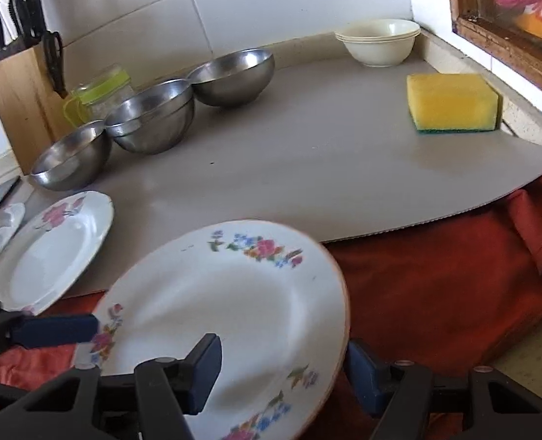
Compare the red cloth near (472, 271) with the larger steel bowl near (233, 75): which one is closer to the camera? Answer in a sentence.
The nearer to the camera, of the red cloth near (472, 271) and the larger steel bowl near (233, 75), is the red cloth.
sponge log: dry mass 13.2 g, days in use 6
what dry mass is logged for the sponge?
13.2 g
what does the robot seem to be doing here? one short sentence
It seems to be handling a floral plate over a red cloth, maybe to wash or put it away.
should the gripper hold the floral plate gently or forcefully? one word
Gently
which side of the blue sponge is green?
The sponge is yellow; its underside is green.
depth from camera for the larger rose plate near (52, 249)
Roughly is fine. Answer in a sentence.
The larger rose plate near (52, 249) is at a depth of 322 millimeters.
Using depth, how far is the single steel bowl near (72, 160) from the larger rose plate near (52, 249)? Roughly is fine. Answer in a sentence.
The actual distance between the single steel bowl near (72, 160) and the larger rose plate near (52, 249) is close to 112 millimeters.
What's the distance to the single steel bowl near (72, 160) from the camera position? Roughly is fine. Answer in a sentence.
The distance from the camera to the single steel bowl near (72, 160) is 375 millimeters.
